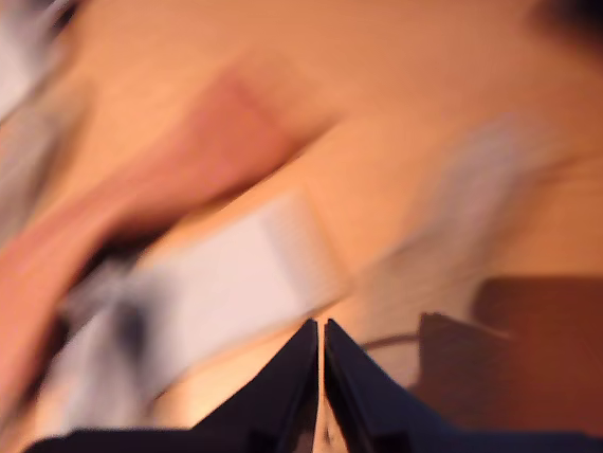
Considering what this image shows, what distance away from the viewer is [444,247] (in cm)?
25.8

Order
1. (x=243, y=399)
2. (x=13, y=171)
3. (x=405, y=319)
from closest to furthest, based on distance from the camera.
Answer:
1. (x=243, y=399)
2. (x=405, y=319)
3. (x=13, y=171)

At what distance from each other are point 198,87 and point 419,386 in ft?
0.74

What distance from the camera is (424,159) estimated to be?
0.28 meters

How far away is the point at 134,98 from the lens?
316mm

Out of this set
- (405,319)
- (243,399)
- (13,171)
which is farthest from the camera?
(13,171)

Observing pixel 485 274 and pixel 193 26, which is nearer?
pixel 485 274

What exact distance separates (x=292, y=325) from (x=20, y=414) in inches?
5.92

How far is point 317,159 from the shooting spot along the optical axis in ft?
0.94

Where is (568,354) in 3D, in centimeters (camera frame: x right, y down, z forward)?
(13.2, 6.3, 23.4)

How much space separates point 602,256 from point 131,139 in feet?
0.92

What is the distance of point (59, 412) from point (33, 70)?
0.717 ft

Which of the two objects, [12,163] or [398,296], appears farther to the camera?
[12,163]

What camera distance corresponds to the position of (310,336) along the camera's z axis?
0.380ft

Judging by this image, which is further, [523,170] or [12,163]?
[12,163]

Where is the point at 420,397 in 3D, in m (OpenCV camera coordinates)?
(0.058, 0.083, 0.231)

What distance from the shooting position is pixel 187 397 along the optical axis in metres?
0.25

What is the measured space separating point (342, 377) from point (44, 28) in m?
0.34

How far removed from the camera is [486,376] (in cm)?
23.2

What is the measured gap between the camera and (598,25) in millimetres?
292

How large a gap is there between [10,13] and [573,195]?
38.0 centimetres

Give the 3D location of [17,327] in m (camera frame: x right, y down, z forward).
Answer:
(-0.148, 0.053, 0.254)

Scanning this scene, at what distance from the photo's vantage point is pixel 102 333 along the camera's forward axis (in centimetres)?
26.0
